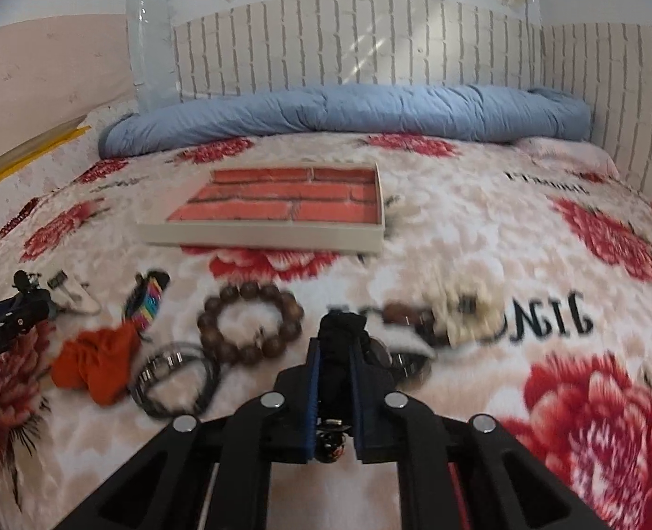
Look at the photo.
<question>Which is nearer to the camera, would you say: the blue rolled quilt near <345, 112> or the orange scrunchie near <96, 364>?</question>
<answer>The orange scrunchie</answer>
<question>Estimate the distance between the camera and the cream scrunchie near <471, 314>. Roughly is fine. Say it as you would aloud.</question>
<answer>Two hundred fourteen millimetres</answer>
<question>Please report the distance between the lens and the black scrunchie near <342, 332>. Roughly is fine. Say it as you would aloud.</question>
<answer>One hundred twenty-five millimetres</answer>
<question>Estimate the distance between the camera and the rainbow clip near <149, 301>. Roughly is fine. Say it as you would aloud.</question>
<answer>Two hundred forty-two millimetres</answer>
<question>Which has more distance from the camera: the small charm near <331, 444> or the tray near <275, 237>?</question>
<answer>The tray</answer>
